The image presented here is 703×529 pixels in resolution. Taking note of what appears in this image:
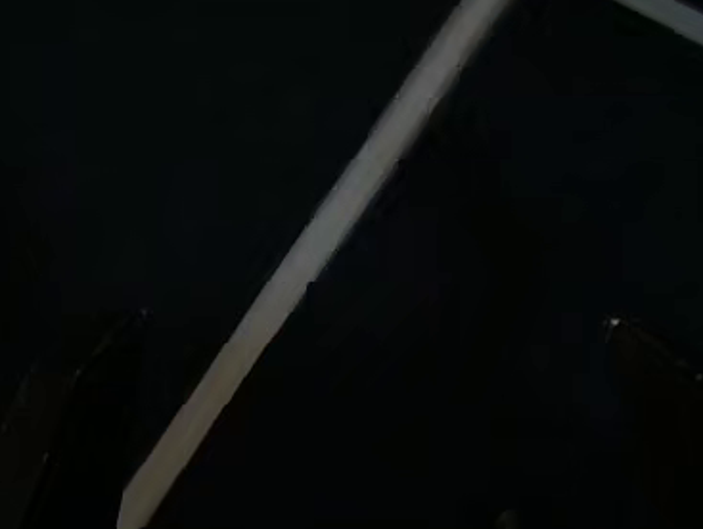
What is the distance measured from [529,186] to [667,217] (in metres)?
0.082

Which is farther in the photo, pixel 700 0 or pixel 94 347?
pixel 700 0

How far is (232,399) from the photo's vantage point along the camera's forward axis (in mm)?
459

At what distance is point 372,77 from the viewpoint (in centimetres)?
50.2

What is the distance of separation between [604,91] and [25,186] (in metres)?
0.374

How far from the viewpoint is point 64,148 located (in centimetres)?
50.0

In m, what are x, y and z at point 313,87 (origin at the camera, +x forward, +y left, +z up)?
(0.503, 0.025, 0.115)

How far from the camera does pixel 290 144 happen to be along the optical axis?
1.621ft

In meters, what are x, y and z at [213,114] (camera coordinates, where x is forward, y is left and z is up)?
(0.501, 0.090, 0.098)

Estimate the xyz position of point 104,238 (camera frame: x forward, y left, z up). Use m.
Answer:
(0.484, 0.156, 0.016)

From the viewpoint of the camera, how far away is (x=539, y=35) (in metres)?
0.504

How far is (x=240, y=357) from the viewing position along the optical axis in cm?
46.3

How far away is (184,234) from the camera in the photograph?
18.99 inches

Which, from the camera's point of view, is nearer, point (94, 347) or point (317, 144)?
point (94, 347)

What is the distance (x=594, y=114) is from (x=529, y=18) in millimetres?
77

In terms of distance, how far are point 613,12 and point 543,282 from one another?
0.185 metres

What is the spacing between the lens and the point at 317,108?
49.9cm

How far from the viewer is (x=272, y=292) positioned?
0.472 m

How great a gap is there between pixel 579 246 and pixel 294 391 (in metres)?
0.190

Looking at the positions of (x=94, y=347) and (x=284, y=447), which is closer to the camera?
(x=94, y=347)

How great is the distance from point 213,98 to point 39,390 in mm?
445
